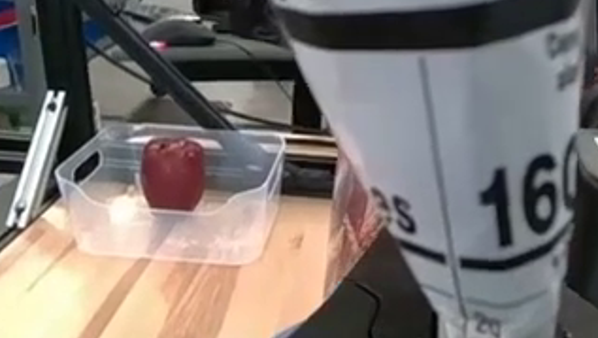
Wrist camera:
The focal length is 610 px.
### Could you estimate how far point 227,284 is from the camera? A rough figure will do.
Its depth is about 57 cm.

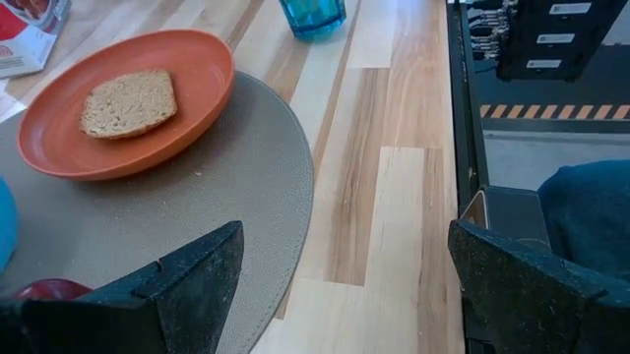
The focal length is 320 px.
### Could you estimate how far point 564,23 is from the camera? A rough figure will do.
Its depth is about 42 cm.

